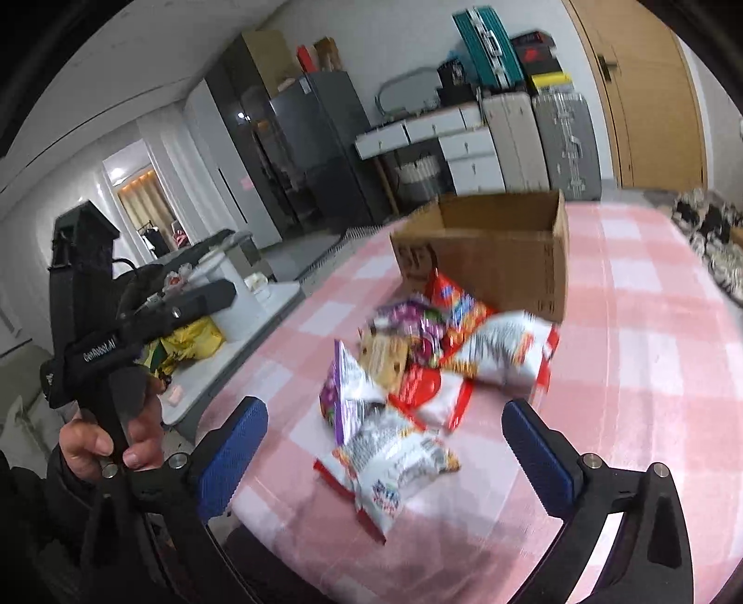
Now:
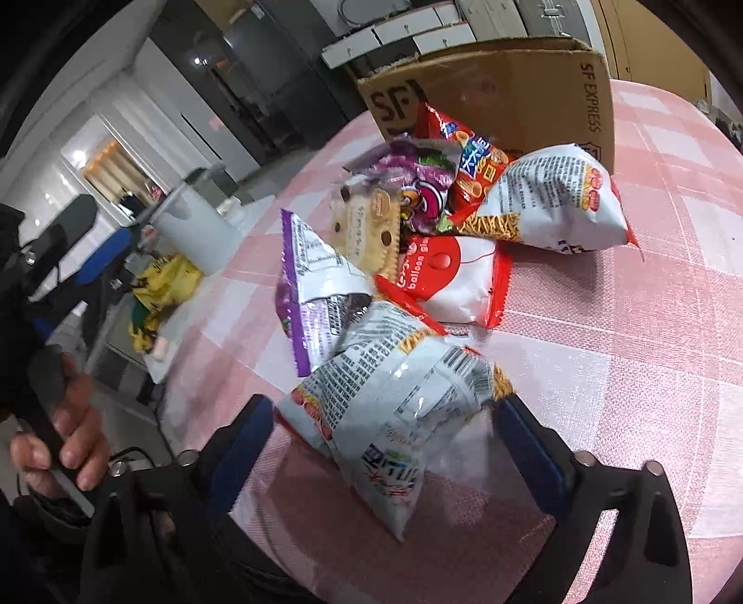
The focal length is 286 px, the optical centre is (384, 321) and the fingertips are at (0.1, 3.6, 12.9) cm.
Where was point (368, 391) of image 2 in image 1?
[380, 454]
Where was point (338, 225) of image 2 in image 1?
[365, 350]
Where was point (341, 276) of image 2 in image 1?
[367, 388]
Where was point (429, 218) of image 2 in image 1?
[425, 354]
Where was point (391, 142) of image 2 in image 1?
[407, 297]
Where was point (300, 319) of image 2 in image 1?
[340, 411]
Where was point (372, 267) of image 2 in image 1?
[385, 383]
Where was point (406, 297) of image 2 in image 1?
[405, 407]
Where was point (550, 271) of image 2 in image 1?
[497, 394]
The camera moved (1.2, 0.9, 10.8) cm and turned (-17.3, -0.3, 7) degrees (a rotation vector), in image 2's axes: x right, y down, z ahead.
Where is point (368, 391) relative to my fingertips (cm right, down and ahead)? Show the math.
In image 1: (380, 454)
Lens distortion: too large to triangulate
Estimated depth ~ 10.1 cm
Right of the camera = (x - centre x) * depth / focal length = (368 - 384) * 10.1 / 286 = -0.6 cm
Down from the camera = (y - centre y) * depth / focal length = (391 - 321) * 10.1 / 286 = 2.5 cm
Offset = (right, down, depth) - fingertips = (-0.6, 2.5, 10.1) - (0.1, 3.6, 12.9) = (-0.7, -1.1, -2.8) cm
Is that point where the fingertips would close? no
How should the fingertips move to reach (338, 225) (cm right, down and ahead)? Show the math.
In image 1: (365, 350)
Lens distortion: too large to triangulate
Estimated depth ~ 19.6 cm
Right of the camera ~ -3.3 cm
Down from the camera ~ -6.9 cm
Offset = (right, down, depth) - fingertips = (-3.3, -6.9, 19.6) - (0.1, 3.6, 12.9) = (-3.4, -10.5, 6.7) cm
Is that point where the fingertips would close? no
